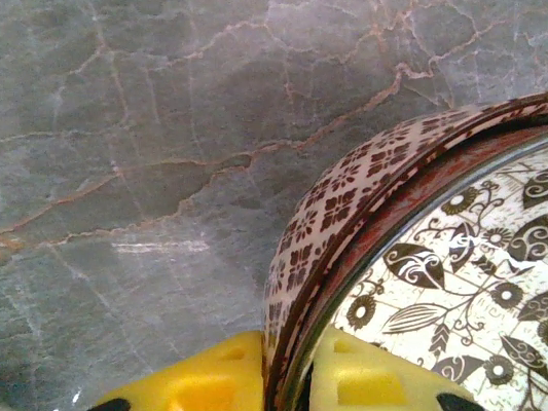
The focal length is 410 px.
Which is the far one, the point at x=330, y=10 or the point at x=259, y=388?
The point at x=330, y=10

Has the point at x=385, y=142 got more than 10 centimetres of space between it and the camera? Yes or no?
No

Could you figure out which of the point at x=157, y=61 and the point at x=370, y=201 is farther away?
The point at x=157, y=61

Estimate depth: the point at x=290, y=119.
12 centimetres

Tell me how far it is between the point at x=208, y=11 and the point at x=370, y=201.
7 centimetres

